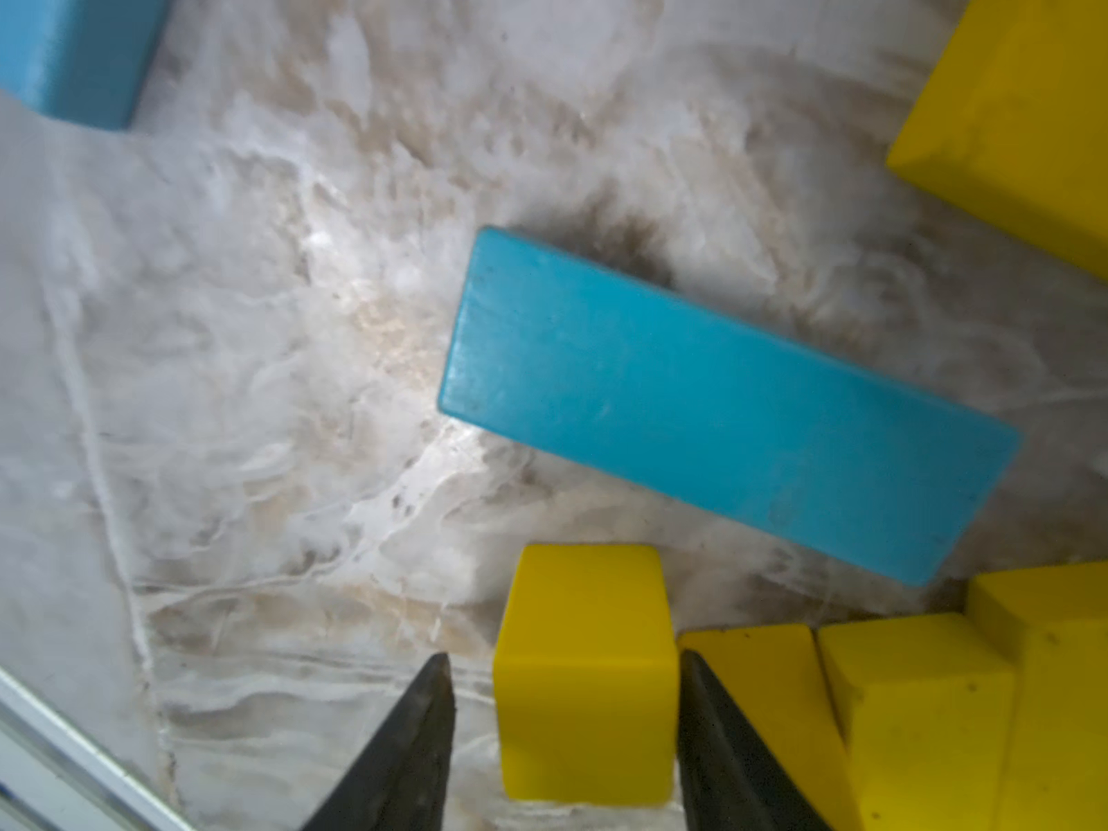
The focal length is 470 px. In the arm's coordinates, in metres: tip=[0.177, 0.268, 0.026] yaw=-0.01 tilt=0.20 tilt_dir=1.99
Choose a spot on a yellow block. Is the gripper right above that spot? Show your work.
Yellow block: pixel (586, 682)
Going straight down, the gripper lands at: (568, 679)
Gap right in the picture ≈ 0.004 m
Gap up in the picture ≈ 0.016 m
Picture right, in the arm's axes = (cos(yaw), sin(yaw)) = (cos(-0.01), sin(-0.01)) = (1.000, -0.010)
Picture up, in the arm's axes = (-sin(yaw), cos(yaw)) = (0.010, 1.000)
Move = gap right * picture right + gap up * picture up = 0.004 * (1.000, -0.010) + 0.016 * (0.010, 1.000) = (0.004, 0.016) m
Target = tip + move = (0.177, 0.268) + (0.004, 0.016) = (0.181, 0.284) m
Distance to move = sqrt(0.004^2 + 0.016^2) = 0.016 m
Lined up (within 0.02 m)? 0.016 < 0.02, so yes
